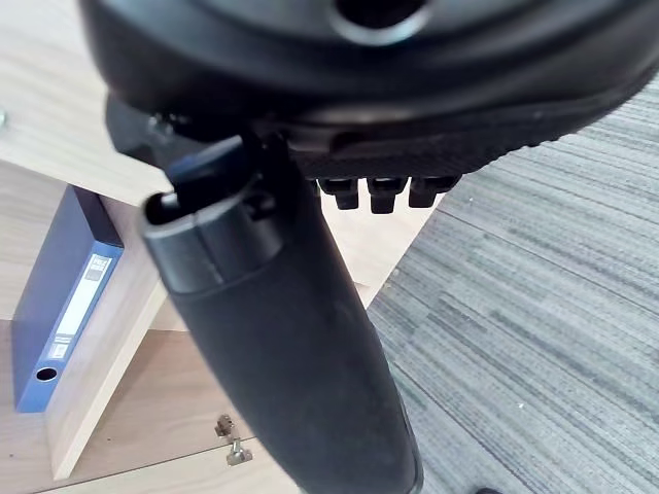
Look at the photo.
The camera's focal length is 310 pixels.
(1) Which object, the surface at [556, 411] or the surface at [139, 336], has more distance to the camera?
Solution: surface at [556, 411]
(2) Which object, the surface at [560, 148] or the surface at [634, 367], has more distance to the camera?
Solution: surface at [560, 148]
(3) Which object, the surface at [68, 47] or the surface at [586, 319], has more distance to the camera?
Solution: surface at [586, 319]
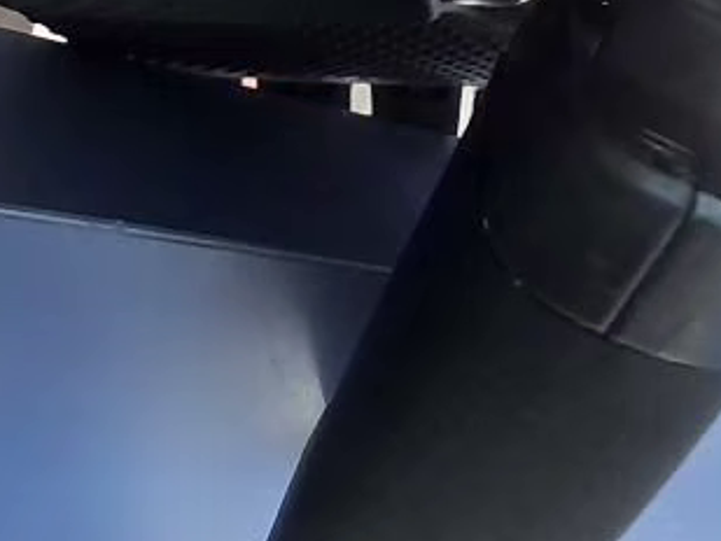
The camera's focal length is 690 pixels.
(4) Which object, the surface at [262, 493] or the surface at [547, 518], has more distance to the camera?
Solution: surface at [262, 493]
(5) Which object, the surface at [484, 383] or the surface at [320, 248], has more distance to the camera?
Solution: surface at [320, 248]
(6) Which object, the surface at [281, 315] or the surface at [92, 467], has more distance to the camera?
Solution: surface at [92, 467]
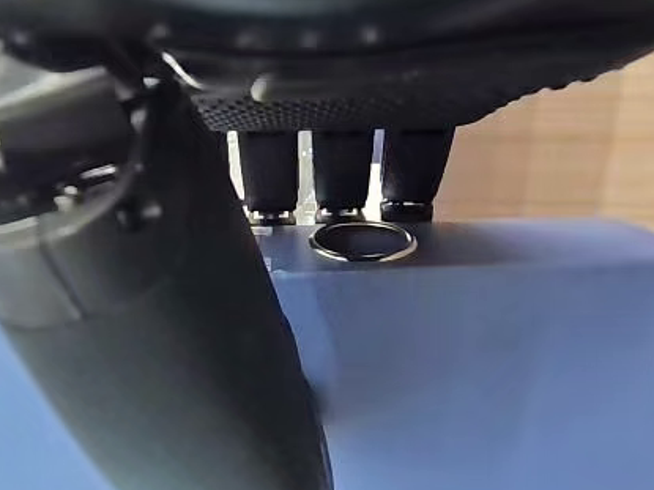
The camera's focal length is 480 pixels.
(7) Which object, the surface at [497, 339] or the surface at [222, 416], has more distance to the camera?
Solution: surface at [497, 339]
(8) Which object, the surface at [278, 333] or the surface at [429, 189], has more distance to the camera?
Solution: surface at [429, 189]
